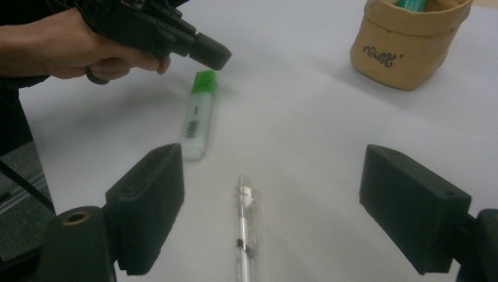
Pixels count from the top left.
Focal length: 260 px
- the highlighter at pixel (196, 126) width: 2.3 cm.
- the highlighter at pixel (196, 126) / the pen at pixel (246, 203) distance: 9.3 cm.
